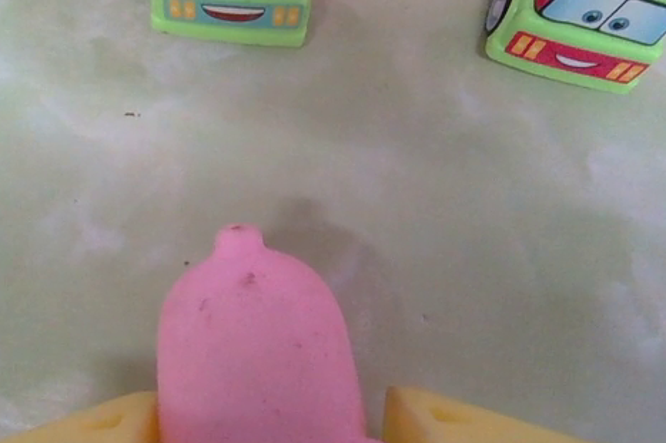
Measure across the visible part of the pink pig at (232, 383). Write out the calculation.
Actual size ≈ 2.9 cm
Edge pixels: (159, 377), (359, 394)
Apparent size = √((359 - 159)² + (394 - 377)²) = 201 px
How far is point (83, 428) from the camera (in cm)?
7.6
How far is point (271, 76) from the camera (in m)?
0.111
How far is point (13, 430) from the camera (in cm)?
9.5
